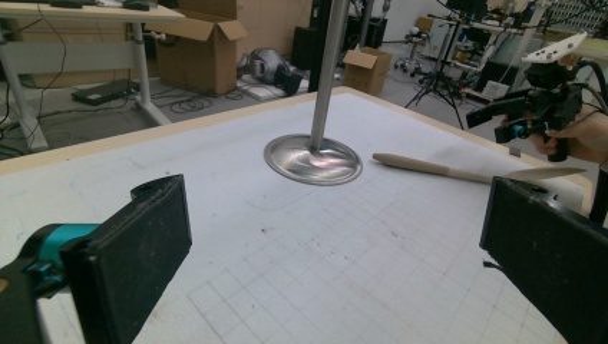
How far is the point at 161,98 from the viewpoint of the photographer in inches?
86.47

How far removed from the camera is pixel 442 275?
1.014ft

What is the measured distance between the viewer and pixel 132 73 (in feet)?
7.158

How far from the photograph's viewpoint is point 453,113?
2860mm

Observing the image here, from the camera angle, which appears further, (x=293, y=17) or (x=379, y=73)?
(x=293, y=17)

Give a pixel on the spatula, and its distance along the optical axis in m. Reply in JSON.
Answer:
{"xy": [443, 168], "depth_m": 0.482}

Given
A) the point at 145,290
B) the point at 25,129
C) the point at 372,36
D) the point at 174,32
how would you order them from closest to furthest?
the point at 145,290
the point at 25,129
the point at 174,32
the point at 372,36

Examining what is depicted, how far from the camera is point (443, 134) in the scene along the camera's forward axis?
0.646 meters

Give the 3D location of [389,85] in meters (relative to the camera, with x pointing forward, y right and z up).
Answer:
(3.333, 0.911, 0.932)

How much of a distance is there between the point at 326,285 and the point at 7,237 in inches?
11.26

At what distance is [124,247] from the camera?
0.061 metres

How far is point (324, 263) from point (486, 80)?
12.327 feet

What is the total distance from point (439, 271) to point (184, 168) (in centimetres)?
32.4

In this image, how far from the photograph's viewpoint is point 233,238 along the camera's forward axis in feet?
1.021

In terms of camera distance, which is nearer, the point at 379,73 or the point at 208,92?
the point at 208,92

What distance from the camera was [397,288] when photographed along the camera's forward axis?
0.943 ft

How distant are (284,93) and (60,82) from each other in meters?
1.526

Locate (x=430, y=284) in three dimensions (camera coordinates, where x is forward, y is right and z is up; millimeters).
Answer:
(297, 121, -108)
